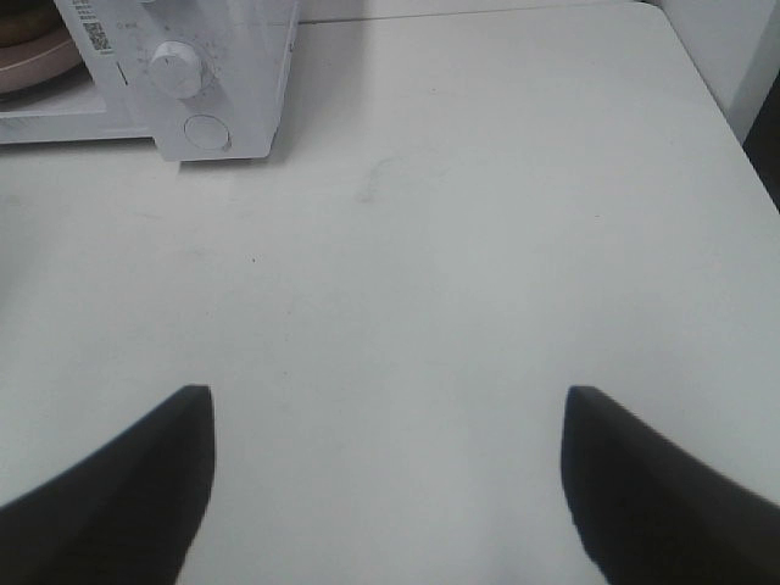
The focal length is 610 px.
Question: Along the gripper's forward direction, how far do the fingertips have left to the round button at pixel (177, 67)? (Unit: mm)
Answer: 357 millimeters.

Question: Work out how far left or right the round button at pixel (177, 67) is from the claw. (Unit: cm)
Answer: Just about 14.3 centimeters left.

